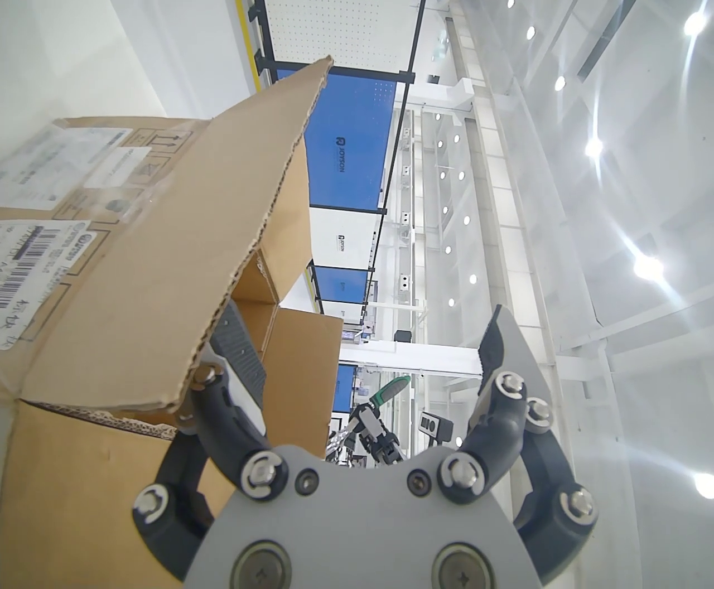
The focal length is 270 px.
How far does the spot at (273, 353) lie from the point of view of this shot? 433 millimeters
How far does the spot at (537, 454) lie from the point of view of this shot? 73 millimeters
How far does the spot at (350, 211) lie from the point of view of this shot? 3242 millimeters
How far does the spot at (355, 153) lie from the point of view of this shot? 2555 millimeters
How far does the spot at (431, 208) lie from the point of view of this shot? 7337 millimeters
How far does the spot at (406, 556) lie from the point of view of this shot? 45 millimeters
